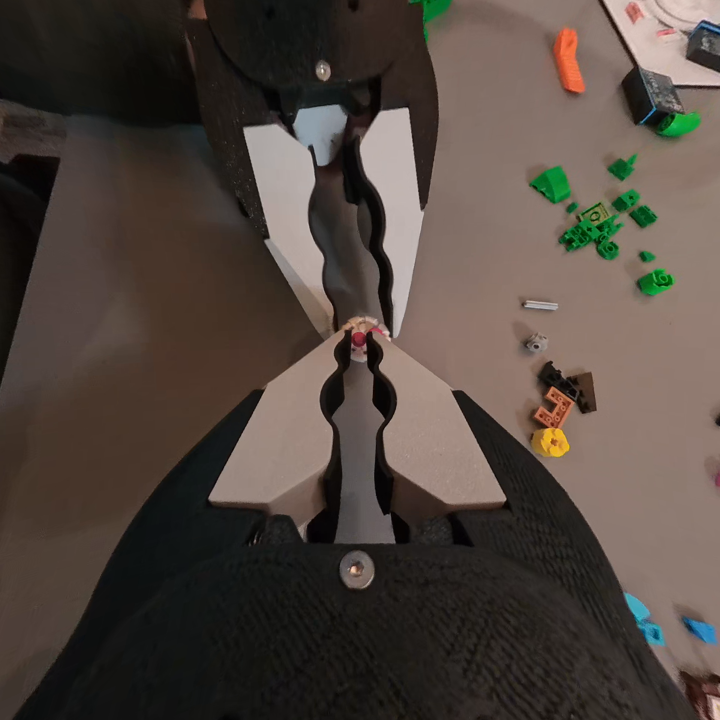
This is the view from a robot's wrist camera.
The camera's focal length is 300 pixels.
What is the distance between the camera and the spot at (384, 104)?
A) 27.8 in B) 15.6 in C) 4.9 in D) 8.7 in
C
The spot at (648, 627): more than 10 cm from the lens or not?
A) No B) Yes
B
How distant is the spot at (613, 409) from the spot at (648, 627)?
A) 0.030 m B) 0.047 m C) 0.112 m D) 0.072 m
C
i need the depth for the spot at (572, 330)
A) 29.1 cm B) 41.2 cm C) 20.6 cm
C
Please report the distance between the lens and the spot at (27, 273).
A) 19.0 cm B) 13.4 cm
A
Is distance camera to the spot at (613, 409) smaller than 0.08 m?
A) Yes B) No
B
